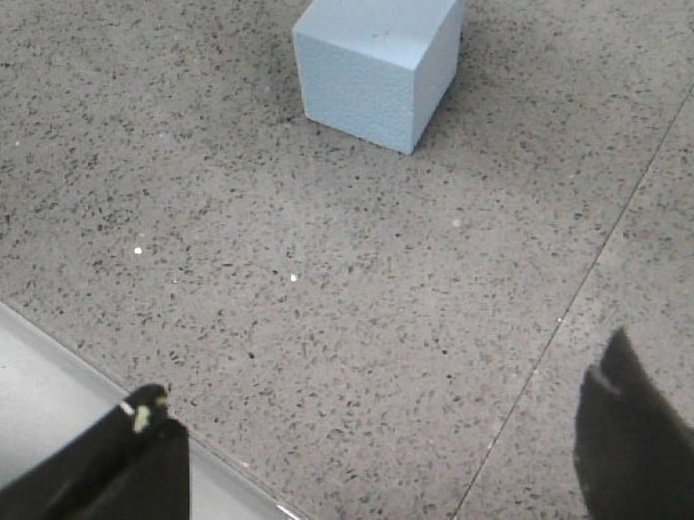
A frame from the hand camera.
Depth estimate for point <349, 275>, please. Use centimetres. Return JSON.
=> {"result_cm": 29.5}
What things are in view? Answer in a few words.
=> light blue block, gray surface, silver metallic edge, black gripper fingers
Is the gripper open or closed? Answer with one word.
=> open
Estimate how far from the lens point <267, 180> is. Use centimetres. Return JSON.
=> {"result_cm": 32.1}
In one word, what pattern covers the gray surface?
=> speckled
